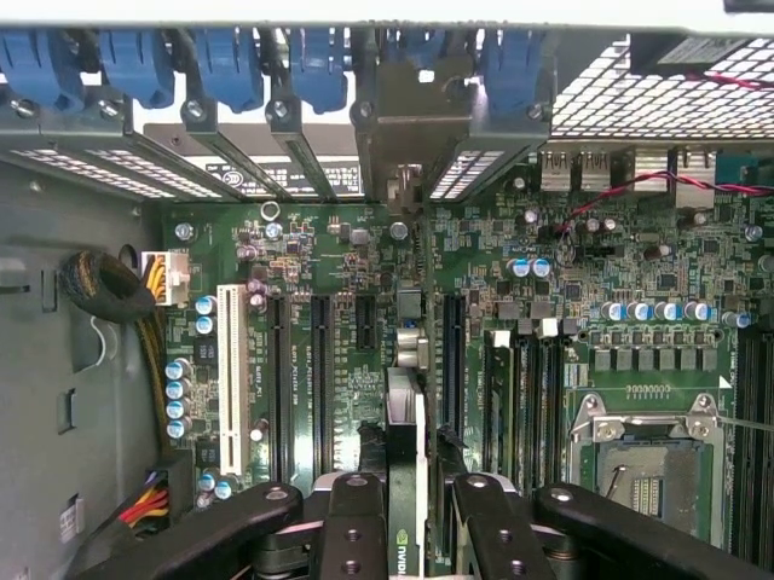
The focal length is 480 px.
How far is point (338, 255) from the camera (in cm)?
22.3
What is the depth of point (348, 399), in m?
0.226
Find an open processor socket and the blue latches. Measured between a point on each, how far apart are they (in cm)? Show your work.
Open processor socket: pixel (641, 467), depth ≈ 22.8 cm
Blue latches: pixel (321, 59), depth ≈ 9.9 cm
Gap in the image plane ≈ 19.1 cm
Depth gap = 22.8 - 9.9 = 12.9 cm
Distance = √(gap in the image plane² + depth gap²) = √(19.1² + 12.9²) = 23.0 cm
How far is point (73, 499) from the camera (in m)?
0.168
